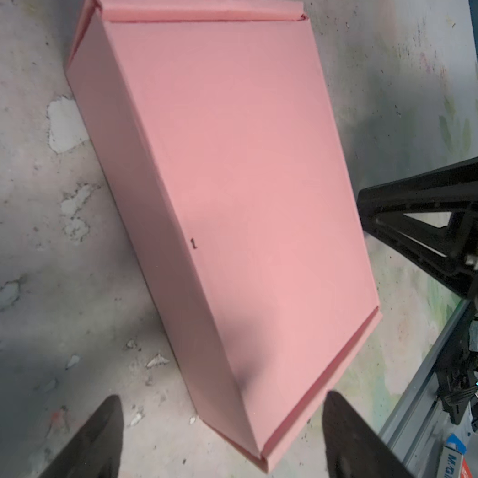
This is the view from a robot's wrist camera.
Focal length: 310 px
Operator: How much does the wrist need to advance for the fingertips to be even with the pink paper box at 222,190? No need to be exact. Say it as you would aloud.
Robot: Four centimetres.
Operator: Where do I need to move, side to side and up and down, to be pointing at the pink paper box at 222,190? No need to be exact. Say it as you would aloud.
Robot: Right by zero centimetres, then up by five centimetres.
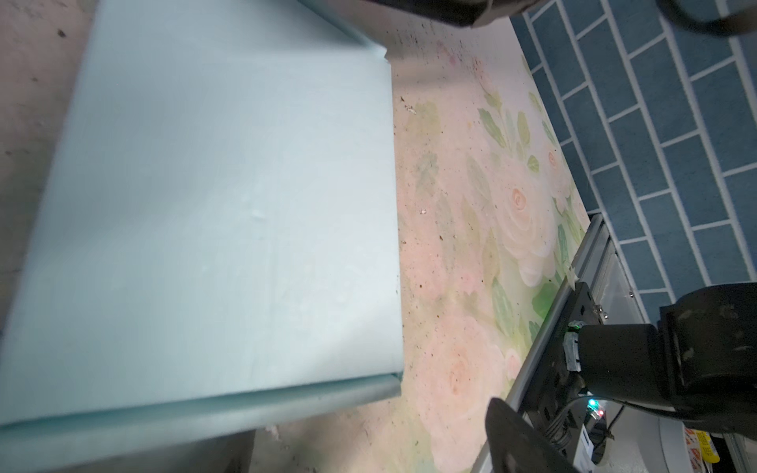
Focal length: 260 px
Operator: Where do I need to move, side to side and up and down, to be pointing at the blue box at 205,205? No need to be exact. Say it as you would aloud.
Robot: Left by five centimetres, then up by seven centimetres.
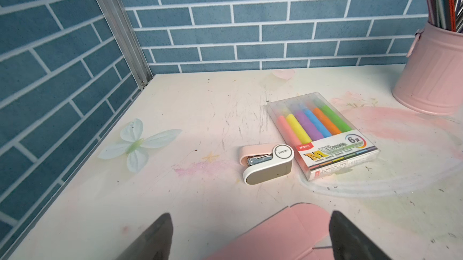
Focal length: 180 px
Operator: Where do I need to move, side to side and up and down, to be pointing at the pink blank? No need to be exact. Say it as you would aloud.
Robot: Right by three centimetres, then down by nine centimetres.
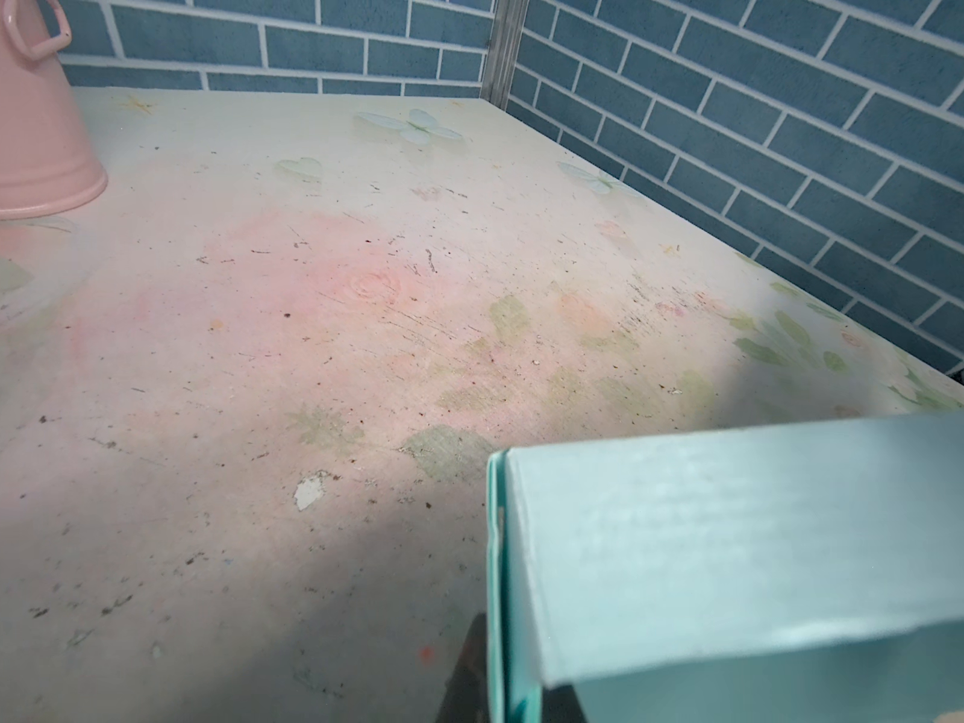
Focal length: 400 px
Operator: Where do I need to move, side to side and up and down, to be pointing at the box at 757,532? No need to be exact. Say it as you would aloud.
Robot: Right by four centimetres, then up by four centimetres.
